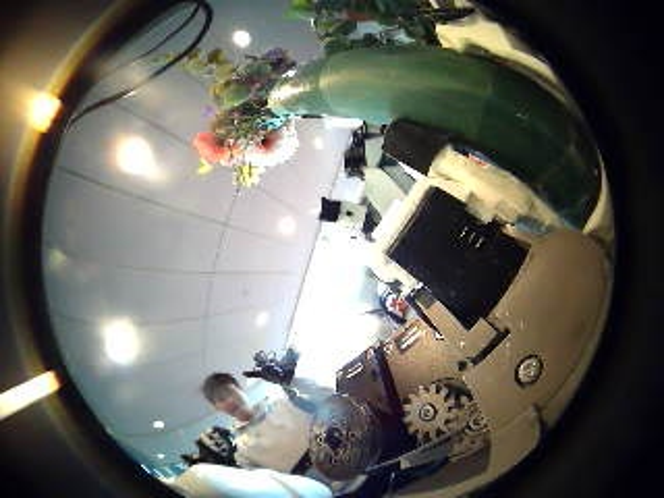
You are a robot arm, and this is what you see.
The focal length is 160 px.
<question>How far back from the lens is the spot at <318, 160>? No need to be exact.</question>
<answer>118 in.</answer>
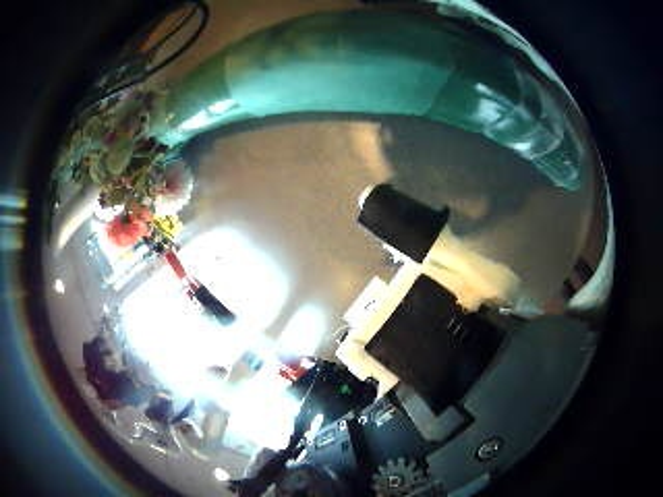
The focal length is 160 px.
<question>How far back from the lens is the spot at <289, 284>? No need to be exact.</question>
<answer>6 in.</answer>
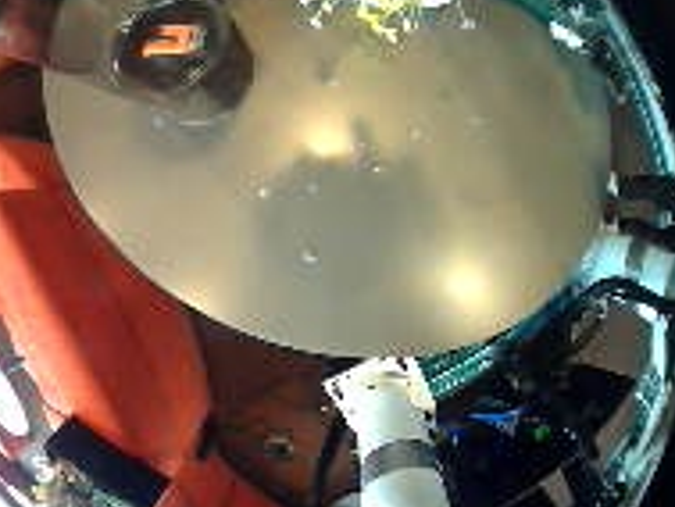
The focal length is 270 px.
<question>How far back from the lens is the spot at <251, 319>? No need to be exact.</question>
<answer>12 in.</answer>
